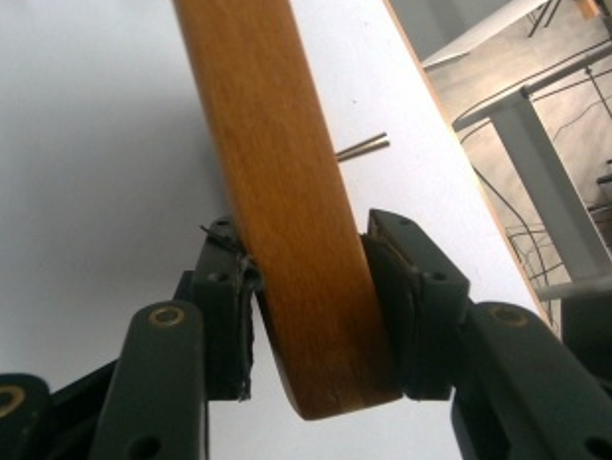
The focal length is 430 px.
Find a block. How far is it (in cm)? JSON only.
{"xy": [281, 135], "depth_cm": 9.4}
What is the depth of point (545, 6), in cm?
366.5
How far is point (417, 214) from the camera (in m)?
0.338
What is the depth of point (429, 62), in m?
1.742
